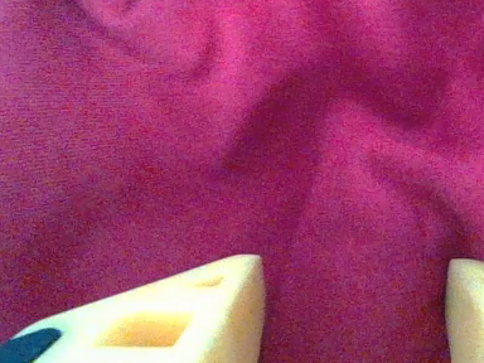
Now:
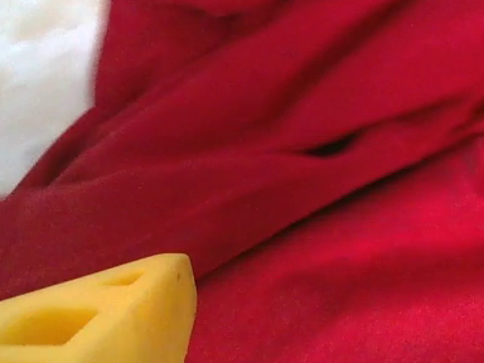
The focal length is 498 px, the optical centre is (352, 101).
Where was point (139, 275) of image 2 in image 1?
on the gripper
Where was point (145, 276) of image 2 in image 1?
on the gripper
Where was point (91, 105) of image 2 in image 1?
out of view
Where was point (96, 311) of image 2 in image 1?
on the gripper
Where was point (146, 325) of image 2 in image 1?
on the gripper
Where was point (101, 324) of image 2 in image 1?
on the gripper
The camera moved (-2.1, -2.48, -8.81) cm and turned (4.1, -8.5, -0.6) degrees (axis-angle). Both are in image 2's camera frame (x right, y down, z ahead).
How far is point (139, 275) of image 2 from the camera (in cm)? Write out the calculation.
Match in image 1: it moves with the camera, so can't triangulate
Depth ≈ 8.1 cm
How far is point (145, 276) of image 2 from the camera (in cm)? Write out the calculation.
Match in image 1: it moves with the camera, so can't triangulate
Depth ≈ 8.1 cm
